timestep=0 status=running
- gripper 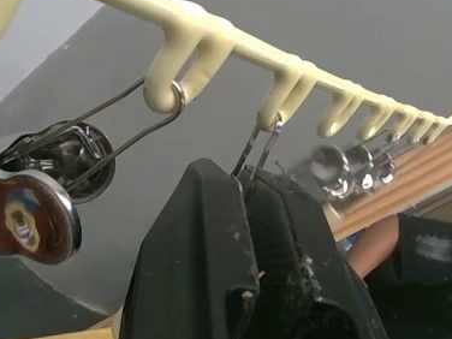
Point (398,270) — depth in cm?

Approx. 95 cm.

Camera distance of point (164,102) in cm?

Approx. 9 cm.

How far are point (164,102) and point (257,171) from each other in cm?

Approx. 2 cm.

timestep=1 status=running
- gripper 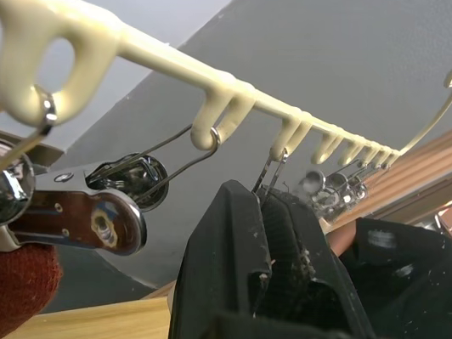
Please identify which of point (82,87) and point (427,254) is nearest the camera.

Point (82,87).

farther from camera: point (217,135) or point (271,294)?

Point (217,135).

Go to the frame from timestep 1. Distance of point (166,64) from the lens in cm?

Approx. 8 cm.

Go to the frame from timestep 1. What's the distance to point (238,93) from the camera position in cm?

Approx. 8 cm.

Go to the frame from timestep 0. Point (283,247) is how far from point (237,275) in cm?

Approx. 1 cm.

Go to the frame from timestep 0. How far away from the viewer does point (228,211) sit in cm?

Approx. 7 cm.

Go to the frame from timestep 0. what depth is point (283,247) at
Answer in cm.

Approx. 7 cm.

